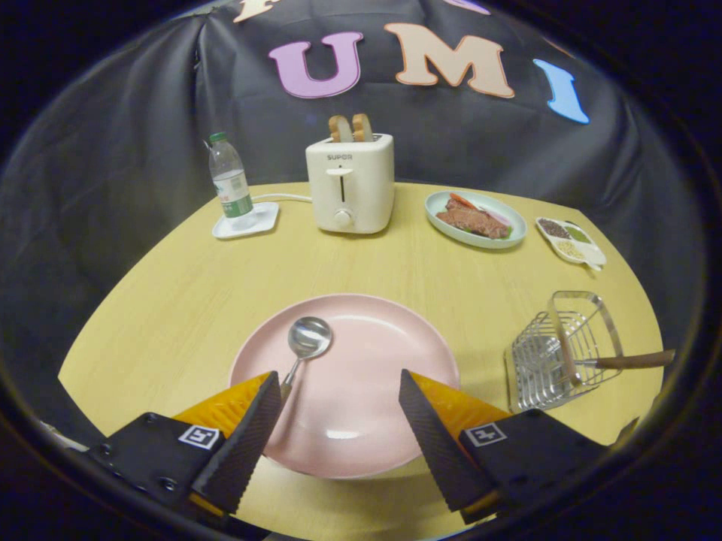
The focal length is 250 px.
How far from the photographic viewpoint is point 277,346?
0.23 metres

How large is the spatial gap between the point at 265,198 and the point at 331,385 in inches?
21.37

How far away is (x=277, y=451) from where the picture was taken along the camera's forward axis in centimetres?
14.1

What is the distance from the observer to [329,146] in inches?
12.65

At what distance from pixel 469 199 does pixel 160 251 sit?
0.70 meters

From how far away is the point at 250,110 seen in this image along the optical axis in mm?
557

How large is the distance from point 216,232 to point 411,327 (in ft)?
1.40

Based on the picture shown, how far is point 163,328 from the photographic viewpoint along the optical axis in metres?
0.26

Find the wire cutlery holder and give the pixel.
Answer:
[562,349]

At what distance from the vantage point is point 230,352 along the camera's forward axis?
23.7 centimetres

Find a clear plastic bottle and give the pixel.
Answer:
[230, 180]

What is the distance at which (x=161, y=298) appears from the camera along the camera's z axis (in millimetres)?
302

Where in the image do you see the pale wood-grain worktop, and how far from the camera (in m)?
[175, 300], 0.300 m

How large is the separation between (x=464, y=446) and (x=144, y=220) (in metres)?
0.99

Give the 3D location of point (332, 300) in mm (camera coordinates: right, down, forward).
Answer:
(-32, 37, 268)

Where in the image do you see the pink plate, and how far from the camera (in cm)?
(378,352), 23.3 cm

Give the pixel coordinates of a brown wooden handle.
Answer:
[633, 361]

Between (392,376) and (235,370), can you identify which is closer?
(235,370)

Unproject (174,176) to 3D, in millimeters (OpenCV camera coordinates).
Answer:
(-633, -385, 609)

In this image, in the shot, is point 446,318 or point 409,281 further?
point 409,281

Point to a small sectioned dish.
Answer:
[570,240]

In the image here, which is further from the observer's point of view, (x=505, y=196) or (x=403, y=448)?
(x=505, y=196)

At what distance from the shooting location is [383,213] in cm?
39.0
